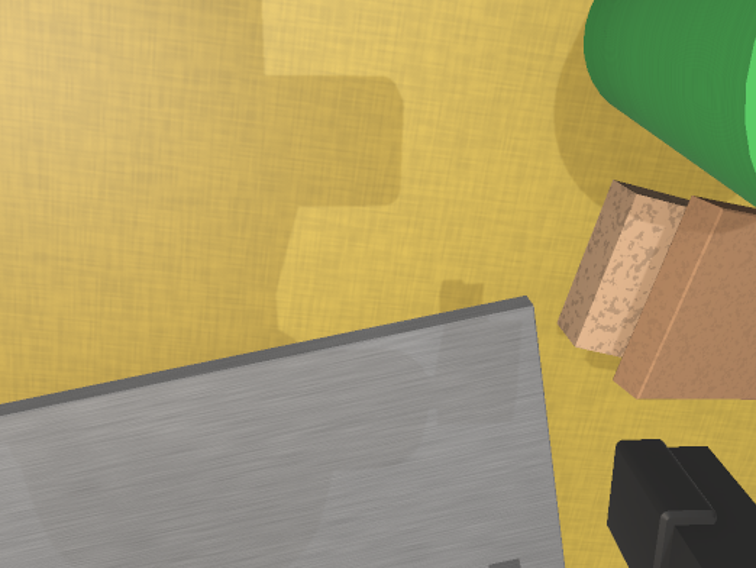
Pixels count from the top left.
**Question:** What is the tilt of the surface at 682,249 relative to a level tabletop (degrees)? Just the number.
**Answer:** 71

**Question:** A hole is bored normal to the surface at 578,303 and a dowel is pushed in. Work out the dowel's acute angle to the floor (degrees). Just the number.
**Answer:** 0

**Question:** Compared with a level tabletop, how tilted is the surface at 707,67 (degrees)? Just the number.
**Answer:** 84

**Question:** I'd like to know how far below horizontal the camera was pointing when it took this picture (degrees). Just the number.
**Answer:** 67

